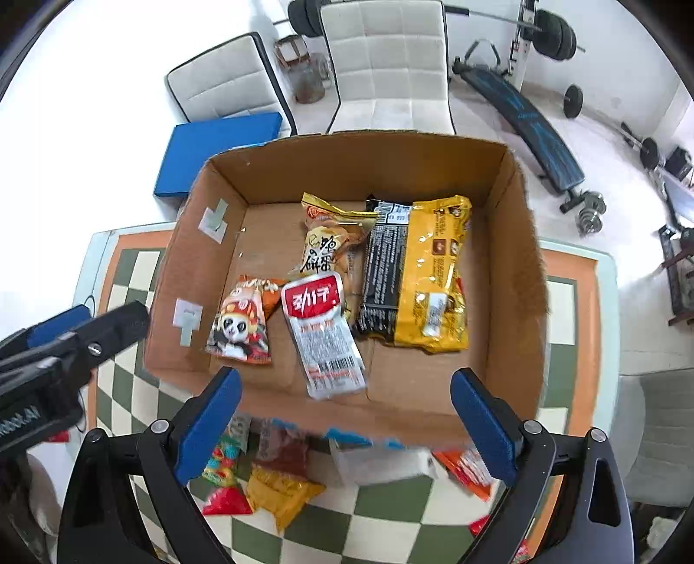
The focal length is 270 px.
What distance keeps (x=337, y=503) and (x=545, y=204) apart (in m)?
1.48

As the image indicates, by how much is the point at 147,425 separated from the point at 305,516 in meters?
0.30

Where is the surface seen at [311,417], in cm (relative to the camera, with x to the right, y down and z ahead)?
(-2.6, 9.4, 18.9)

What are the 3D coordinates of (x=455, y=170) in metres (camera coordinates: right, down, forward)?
(0.116, -0.131, 0.243)

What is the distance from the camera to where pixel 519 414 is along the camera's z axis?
0.516 ft

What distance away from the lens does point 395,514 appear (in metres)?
0.23

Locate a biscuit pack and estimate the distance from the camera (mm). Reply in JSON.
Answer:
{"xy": [325, 242], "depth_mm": 271}

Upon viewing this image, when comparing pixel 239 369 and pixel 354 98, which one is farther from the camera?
pixel 354 98

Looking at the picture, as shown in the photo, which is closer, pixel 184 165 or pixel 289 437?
pixel 289 437

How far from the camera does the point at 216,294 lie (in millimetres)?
319

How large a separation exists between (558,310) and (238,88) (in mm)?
1061

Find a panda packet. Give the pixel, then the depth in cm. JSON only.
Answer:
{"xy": [243, 326], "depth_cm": 26.5}

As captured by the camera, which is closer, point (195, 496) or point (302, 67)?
point (195, 496)

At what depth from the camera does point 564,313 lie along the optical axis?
0.810ft

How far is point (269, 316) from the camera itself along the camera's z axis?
308mm

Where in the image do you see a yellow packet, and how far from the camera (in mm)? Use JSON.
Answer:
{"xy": [282, 490], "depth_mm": 225}

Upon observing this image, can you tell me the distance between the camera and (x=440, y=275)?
0.799 feet

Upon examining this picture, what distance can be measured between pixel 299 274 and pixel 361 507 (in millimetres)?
283

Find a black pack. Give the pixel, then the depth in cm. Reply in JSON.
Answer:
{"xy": [382, 268], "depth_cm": 26.5}

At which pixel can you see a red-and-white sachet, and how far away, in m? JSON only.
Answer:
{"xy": [323, 334], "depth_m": 0.273}

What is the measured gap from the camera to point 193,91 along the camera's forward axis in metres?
0.66

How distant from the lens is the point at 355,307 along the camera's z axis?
10.82 inches

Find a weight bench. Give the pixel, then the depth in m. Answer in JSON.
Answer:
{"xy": [534, 125], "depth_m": 0.972}
